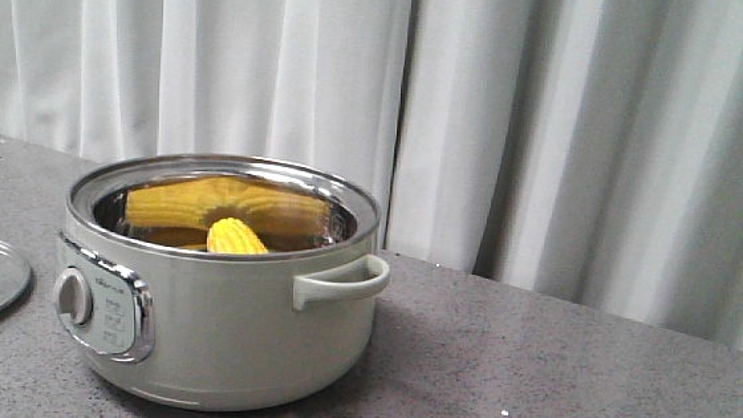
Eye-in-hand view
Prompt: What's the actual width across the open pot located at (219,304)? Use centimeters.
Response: about 22.5 centimeters

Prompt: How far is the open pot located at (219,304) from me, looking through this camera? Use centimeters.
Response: about 41.4 centimeters

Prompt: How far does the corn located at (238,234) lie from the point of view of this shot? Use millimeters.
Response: about 532 millimeters

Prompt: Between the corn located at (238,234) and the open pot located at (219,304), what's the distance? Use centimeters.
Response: about 13.0 centimeters

